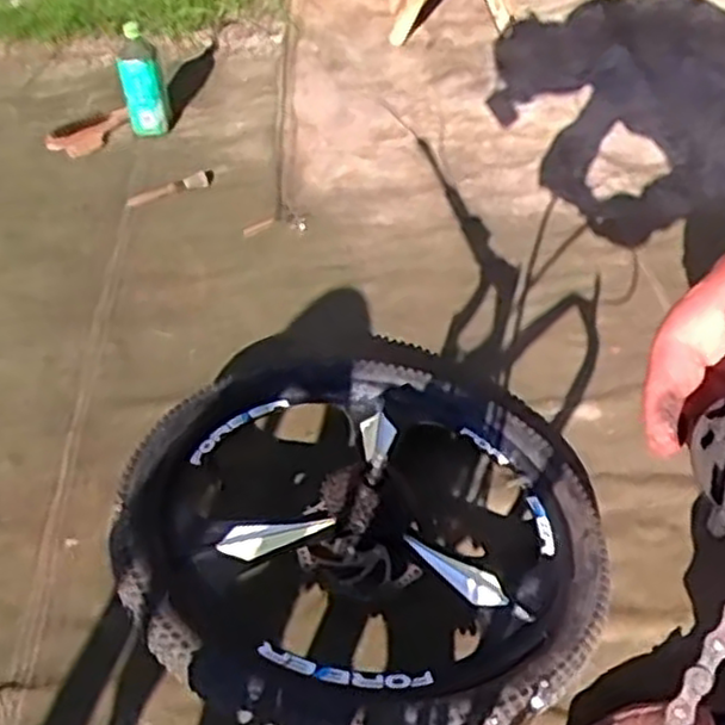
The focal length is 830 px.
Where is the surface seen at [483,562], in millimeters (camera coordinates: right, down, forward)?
(138, 227, 944)

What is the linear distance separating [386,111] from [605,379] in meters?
0.852

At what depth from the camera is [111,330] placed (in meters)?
1.271

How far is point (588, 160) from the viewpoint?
1.595 meters

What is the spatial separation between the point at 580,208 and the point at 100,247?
83.6 cm

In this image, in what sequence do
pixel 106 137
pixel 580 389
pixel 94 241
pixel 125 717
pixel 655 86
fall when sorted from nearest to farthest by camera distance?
pixel 125 717
pixel 580 389
pixel 94 241
pixel 106 137
pixel 655 86

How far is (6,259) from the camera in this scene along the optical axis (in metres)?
1.400

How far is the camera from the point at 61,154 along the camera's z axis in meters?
1.645

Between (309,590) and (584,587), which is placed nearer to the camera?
(584,587)

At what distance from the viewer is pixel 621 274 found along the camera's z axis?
4.381ft

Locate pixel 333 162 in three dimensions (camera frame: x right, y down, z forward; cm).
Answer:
(-5.7, -39.1, 163.3)

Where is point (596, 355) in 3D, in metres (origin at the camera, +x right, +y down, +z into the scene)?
(0.349, -0.010, 1.234)

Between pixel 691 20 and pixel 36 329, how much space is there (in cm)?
166.5

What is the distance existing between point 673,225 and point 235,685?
1112 millimetres

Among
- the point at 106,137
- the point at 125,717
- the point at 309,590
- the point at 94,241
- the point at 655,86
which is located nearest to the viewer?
the point at 125,717

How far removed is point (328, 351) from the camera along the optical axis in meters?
1.192

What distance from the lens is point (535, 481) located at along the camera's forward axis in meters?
1.011

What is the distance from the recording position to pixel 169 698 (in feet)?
2.848

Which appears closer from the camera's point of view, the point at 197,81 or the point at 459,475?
the point at 459,475

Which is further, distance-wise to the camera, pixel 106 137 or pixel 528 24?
pixel 528 24

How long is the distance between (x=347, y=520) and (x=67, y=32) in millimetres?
1680

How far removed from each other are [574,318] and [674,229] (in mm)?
326

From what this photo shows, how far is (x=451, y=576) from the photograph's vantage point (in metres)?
0.884
